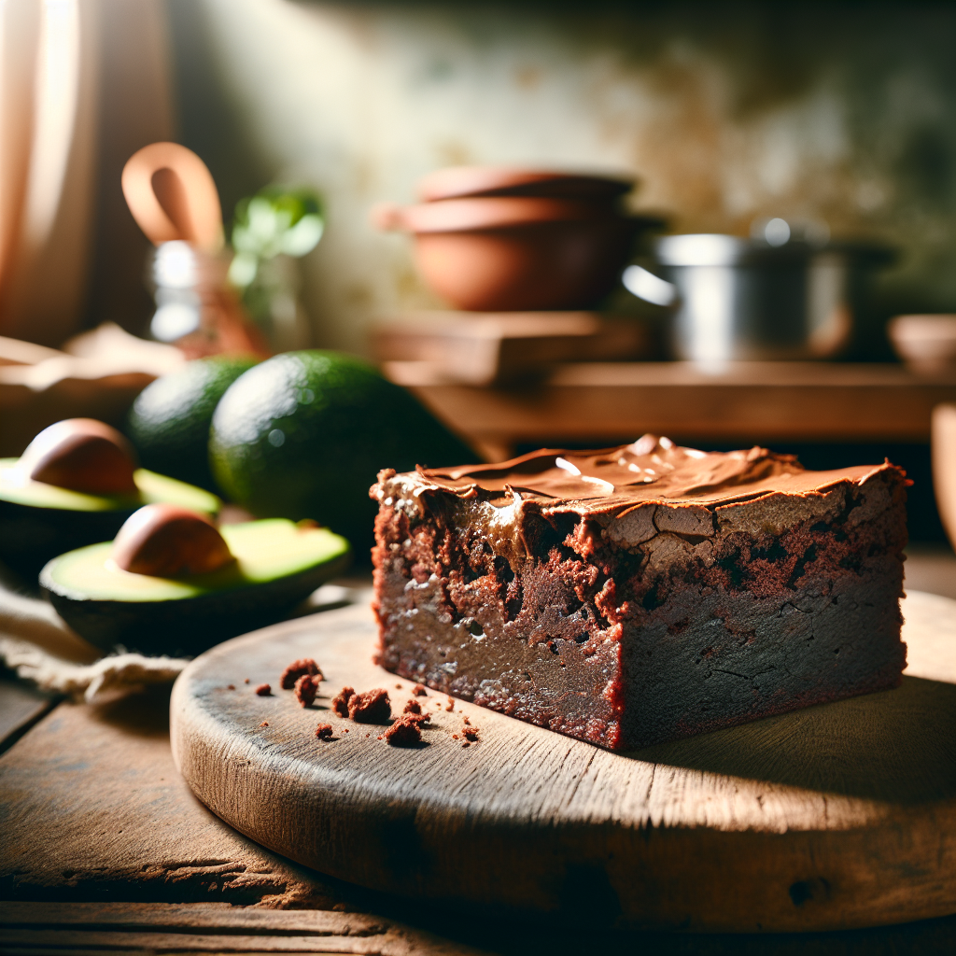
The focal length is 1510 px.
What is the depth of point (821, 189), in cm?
74.7
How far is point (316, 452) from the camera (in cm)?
52.5
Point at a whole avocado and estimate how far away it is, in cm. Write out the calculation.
Pixel: (320, 439)
Endpoints: (209, 439), (473, 452)
Size in pixels = √((473 − 209)² + (452 − 439)²) = 264 px
True size ≈ 9.3 cm
Depth = focal length × true size ÷ size in pixels = 1510 × 9.3 ÷ 264 = 53.2 cm
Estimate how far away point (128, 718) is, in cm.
42.8
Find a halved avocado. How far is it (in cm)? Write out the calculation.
Pixel: (195, 596)
Endpoints: (61, 612), (347, 561)
Size in pixels = √((347 − 61)² + (612 − 561)²) = 291 px
True size ≈ 8.7 cm
Depth = focal length × true size ÷ size in pixels = 1510 × 8.7 ÷ 291 = 45.1 cm
